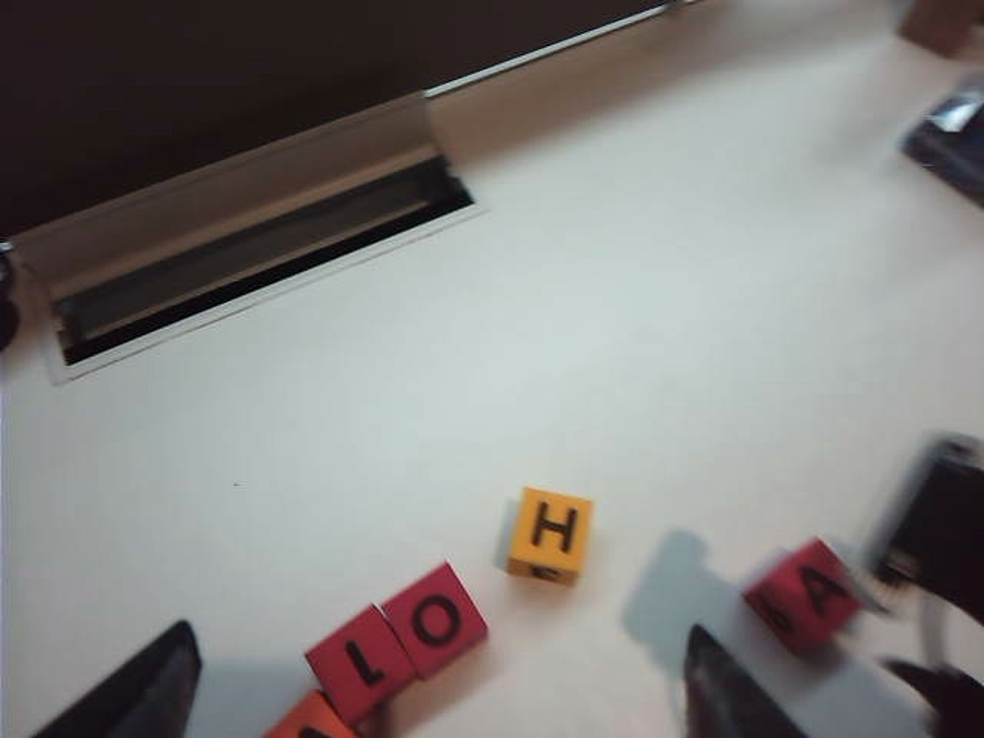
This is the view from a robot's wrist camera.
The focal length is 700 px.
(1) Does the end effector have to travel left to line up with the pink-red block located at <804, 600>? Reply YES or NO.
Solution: NO
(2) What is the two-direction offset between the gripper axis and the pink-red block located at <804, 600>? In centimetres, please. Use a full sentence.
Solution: In the end effector's frame, pointing the fingers straight at the pink-red block located at <804, 600> calls for a shift of 19.9cm to the right and 26.9cm down.
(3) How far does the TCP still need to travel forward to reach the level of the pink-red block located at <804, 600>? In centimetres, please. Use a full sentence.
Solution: Along the gripper's pointing direction, the pink-red block located at <804, 600> lies ahead of the fingertips by 26.1cm.
